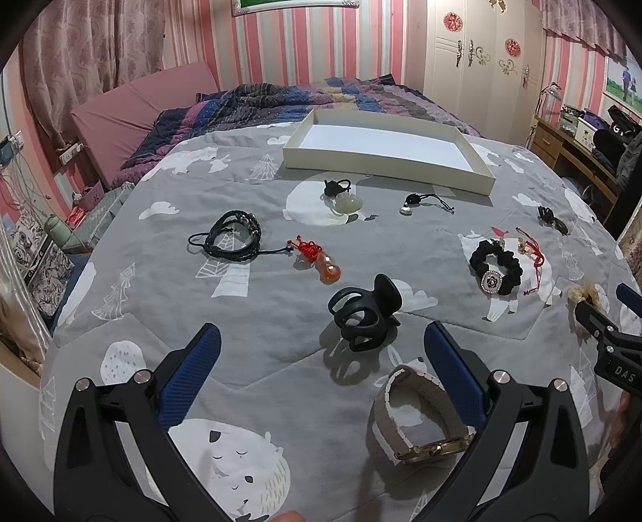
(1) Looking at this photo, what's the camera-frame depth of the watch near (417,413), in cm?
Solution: About 14.3 cm
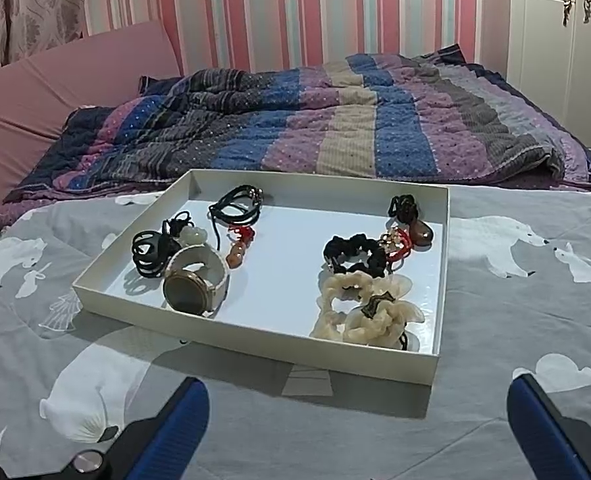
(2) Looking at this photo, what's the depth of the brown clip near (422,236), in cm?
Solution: About 39.3 cm
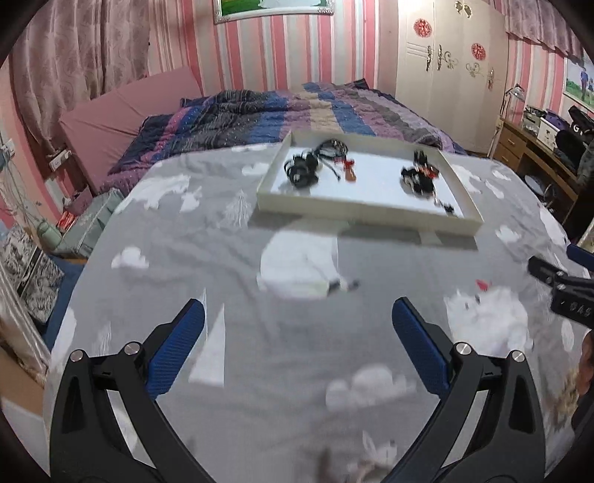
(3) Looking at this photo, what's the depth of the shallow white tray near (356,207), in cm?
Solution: About 28.3 cm
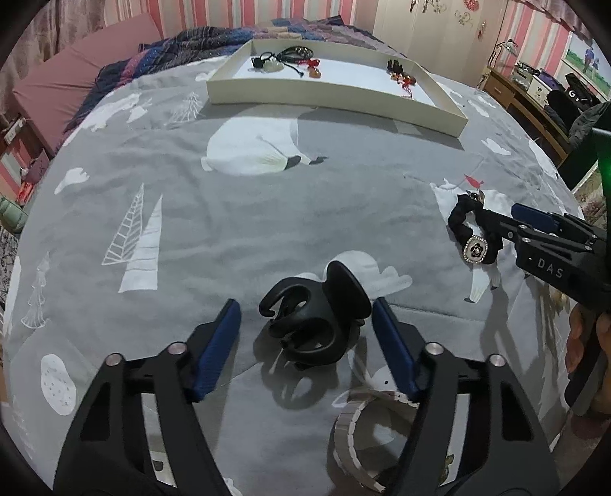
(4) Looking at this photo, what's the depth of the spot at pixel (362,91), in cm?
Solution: About 21.8 cm
